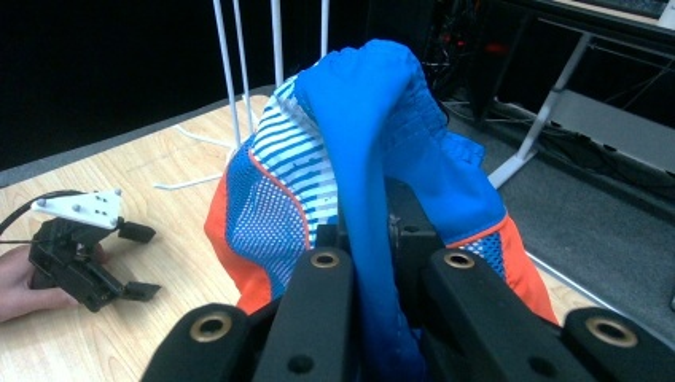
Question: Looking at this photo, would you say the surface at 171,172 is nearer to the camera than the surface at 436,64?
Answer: Yep

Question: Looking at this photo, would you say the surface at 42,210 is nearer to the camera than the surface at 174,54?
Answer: Yep

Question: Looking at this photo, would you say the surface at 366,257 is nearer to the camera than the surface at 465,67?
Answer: Yep

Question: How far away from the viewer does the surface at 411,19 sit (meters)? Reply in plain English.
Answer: Looks like 1.59 m.

